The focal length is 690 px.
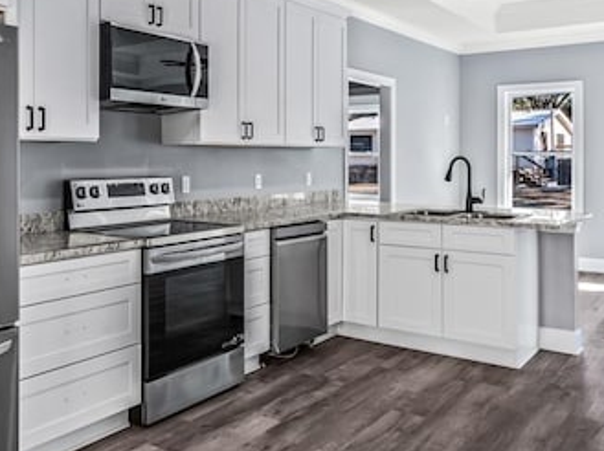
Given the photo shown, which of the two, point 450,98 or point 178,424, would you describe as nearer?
point 178,424

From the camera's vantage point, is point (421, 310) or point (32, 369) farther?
point (421, 310)

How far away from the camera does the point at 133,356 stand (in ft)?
10.3

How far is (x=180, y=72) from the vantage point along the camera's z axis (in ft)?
11.9

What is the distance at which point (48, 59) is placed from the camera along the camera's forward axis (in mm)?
2959

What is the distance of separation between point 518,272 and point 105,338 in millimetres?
2508

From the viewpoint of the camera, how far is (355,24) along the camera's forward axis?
6.11m

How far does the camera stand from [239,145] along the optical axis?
14.7ft

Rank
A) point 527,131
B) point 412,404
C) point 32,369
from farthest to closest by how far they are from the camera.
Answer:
point 527,131 → point 412,404 → point 32,369

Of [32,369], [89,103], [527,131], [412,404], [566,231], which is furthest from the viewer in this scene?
[527,131]

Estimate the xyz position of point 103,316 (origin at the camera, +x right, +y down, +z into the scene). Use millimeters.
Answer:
(-860, 391, 2969)

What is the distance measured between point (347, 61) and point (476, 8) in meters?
2.11

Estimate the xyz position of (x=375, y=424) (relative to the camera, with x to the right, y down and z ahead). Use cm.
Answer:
(33, 93, 347)

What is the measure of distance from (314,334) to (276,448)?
4.72ft

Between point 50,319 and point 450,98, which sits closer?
point 50,319

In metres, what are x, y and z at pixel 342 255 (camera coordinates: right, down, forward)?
(0.27, 0.20, 4.87)

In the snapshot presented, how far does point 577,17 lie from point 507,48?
1.17m

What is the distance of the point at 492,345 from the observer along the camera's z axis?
4403 mm

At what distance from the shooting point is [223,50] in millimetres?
4074

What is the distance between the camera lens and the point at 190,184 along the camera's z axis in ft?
14.2

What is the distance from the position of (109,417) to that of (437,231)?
7.73 feet

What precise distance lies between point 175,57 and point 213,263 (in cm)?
111

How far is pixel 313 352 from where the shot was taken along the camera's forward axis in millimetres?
4607
